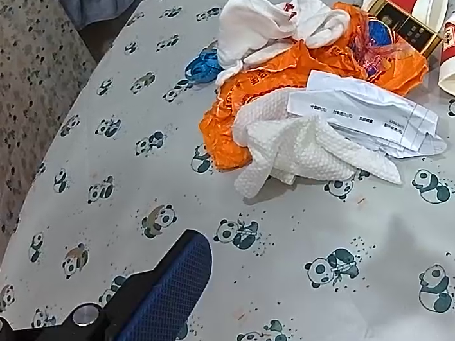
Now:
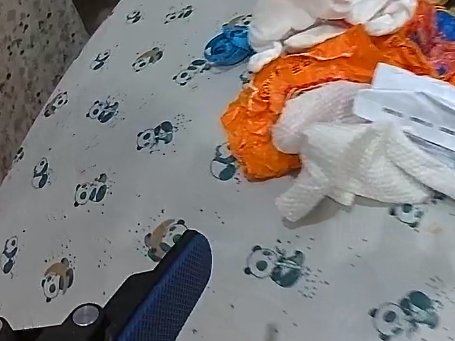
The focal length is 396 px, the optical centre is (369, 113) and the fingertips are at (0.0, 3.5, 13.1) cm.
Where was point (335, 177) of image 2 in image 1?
[273, 160]
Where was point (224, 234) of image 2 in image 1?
[201, 212]
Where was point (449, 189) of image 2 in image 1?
[368, 166]
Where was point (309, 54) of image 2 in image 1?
[264, 68]
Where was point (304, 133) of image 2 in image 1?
[247, 128]
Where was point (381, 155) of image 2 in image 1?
[310, 141]
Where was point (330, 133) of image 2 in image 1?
[264, 126]
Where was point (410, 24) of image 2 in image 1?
[350, 34]
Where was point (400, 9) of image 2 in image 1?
[337, 24]
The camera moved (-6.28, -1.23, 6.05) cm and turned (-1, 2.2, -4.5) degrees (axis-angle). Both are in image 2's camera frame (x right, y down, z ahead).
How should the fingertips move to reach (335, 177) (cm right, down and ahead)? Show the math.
Match in image 1: (273, 160)
Lens distortion: small
Without the rotation = (273, 160) rotated by (1, -2.2, 4.5) degrees = (254, 145)
Shift in x = 254 - 335 = -81 px
Pixels from centre = 254 - 369 = -115 px
Depth = (focal length * move right - pixels from centre * move ahead) / shift = (396 * (-6.28) - (-115) * 6.05) / (-81) = (-2486.88 - (-695.75)) / (-81) = -1791.13 / (-81) = 22.1 cm
Right of the camera = (x - centre x) * depth / focal length = (335 - 369) * 22.1 / 396 = -1.9 cm
Down from the camera = (y - centre y) * depth / focal length = (177 - 113) * 22.1 / 396 = 3.6 cm
From the fingertips = (right, down, depth) - fingertips = (-1.9, 3.6, 22.1) - (0.0, 3.5, 13.1) = (-1.9, 0.1, 9.0) cm
Between the fingers? no
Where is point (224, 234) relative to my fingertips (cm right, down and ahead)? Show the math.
Match in image 1: (201, 212)
Lens distortion: too large to triangulate
Estimated depth: about 23.0 cm
Right of the camera: about -9.1 cm
Down from the camera: about 7.7 cm
From the fingertips = (right, down, depth) - fingertips = (-9.1, 7.7, 23.0) - (0.0, 3.5, 13.1) = (-9.1, 4.2, 9.9) cm
Between the fingers? no
